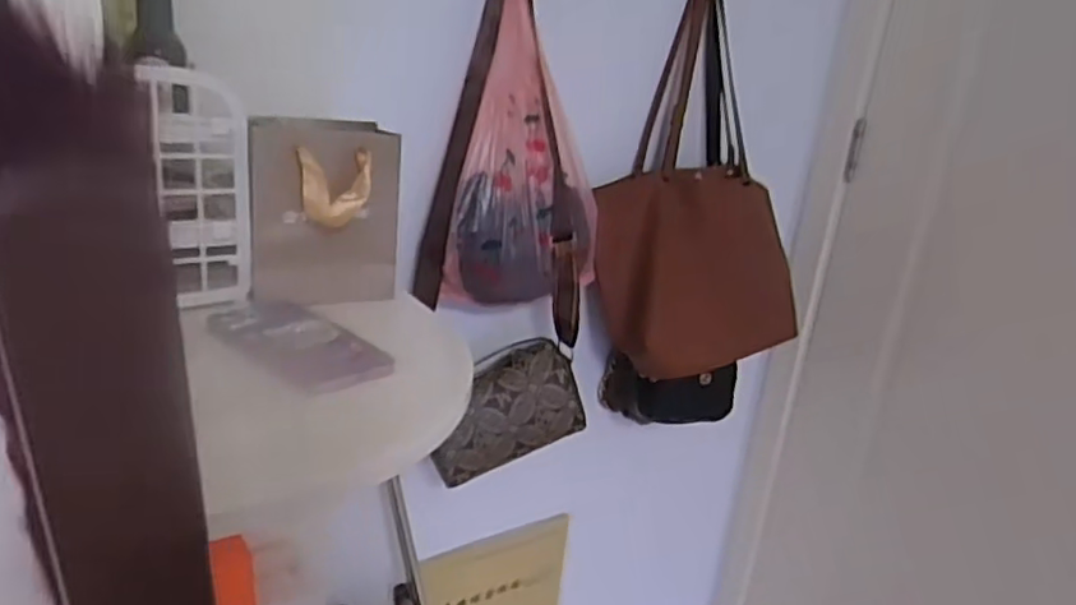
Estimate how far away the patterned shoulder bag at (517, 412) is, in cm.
107.8
